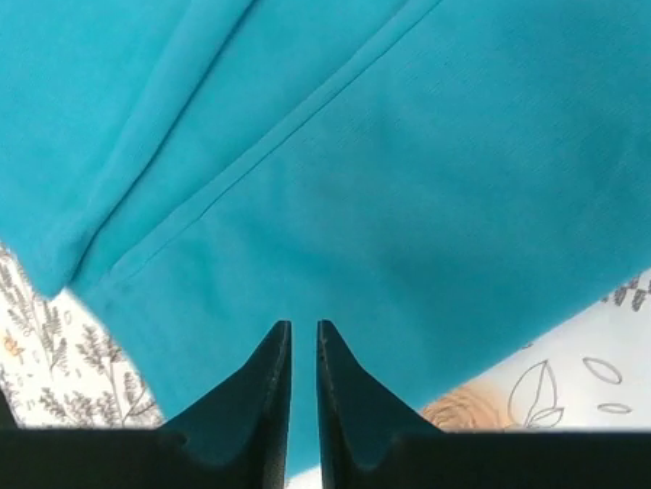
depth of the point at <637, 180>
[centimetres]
14.6 cm
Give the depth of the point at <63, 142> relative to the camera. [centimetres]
21.5 cm
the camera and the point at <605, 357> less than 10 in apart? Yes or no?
yes
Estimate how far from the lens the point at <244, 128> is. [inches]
7.4 in
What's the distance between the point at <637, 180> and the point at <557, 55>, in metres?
0.037 m
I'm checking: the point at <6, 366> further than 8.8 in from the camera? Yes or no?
yes
